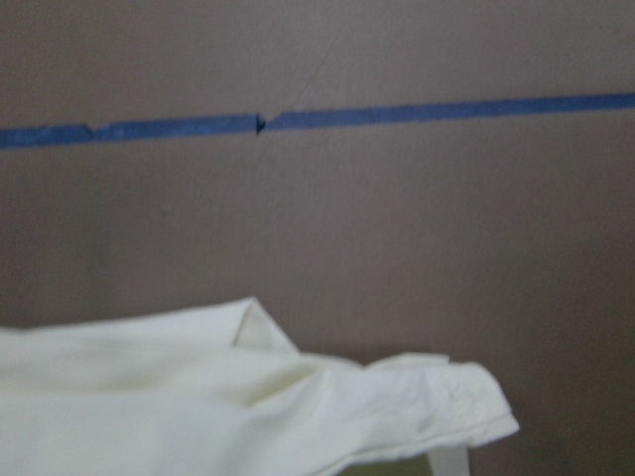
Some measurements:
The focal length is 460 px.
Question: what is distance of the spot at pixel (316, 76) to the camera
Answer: 23.9 cm

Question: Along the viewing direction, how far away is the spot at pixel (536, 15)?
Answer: 28.4 cm

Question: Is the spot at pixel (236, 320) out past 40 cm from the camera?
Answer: No

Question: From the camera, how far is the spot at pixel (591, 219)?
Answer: 23.4 cm

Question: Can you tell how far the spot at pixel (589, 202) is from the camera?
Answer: 23.8 cm

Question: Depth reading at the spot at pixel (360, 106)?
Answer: 23.7 cm

